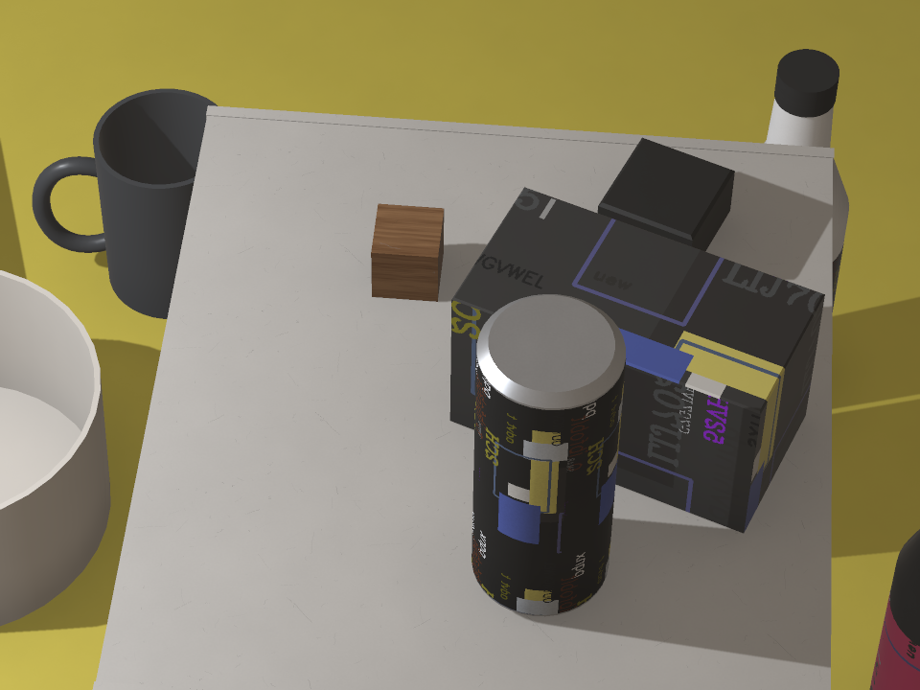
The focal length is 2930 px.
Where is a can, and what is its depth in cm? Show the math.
Pixel: (545, 452)
Edge pixels: (474, 453), (617, 457)
Size in pixels = √((617 − 474)² + (457 − 453)²) = 143 px
True size ≈ 5.2 cm
Depth = focal length × true size ÷ size in pixels = 2930 × 5.2 ÷ 143 = 106.5 cm
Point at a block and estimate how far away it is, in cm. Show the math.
Pixel: (671, 195)
Edge pixels: (618, 174), (727, 213)
Size in pixels = √((727 − 618)² + (213 − 174)²) = 116 px
True size ≈ 5.1 cm
Depth = focal length × true size ÷ size in pixels = 2930 × 5.1 ÷ 116 = 128.8 cm
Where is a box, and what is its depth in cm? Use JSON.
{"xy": [682, 343], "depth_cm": 111.3}
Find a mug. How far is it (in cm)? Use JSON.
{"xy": [132, 209], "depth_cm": 155.1}
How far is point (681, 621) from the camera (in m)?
1.12
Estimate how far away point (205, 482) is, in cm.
116.3
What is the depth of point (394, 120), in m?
1.29
